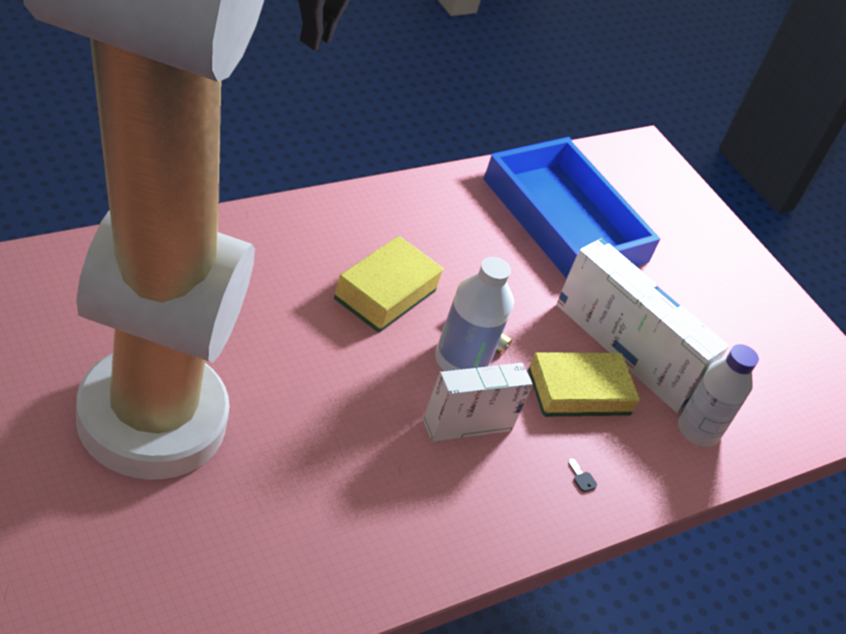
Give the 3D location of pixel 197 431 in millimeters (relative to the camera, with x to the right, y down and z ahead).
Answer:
(-207, 105, 1149)

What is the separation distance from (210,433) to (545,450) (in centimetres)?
34.5

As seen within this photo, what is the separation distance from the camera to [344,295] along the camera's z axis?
1.340m

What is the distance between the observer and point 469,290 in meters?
1.252

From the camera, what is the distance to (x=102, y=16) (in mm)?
708

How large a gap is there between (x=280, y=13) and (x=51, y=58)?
595 millimetres

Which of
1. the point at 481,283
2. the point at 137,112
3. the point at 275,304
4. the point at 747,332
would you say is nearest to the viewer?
the point at 137,112

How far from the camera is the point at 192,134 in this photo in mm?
828

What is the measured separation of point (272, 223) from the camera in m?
1.415

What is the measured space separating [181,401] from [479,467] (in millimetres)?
307

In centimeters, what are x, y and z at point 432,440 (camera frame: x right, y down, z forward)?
(0.9, 12.3, 124.6)

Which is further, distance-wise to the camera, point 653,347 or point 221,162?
point 221,162

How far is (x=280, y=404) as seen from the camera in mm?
1237

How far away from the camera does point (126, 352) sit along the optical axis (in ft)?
3.512

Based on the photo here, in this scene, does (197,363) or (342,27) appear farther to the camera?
(342,27)

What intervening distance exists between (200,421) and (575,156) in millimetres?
650

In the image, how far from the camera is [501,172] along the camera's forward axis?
1.521 m
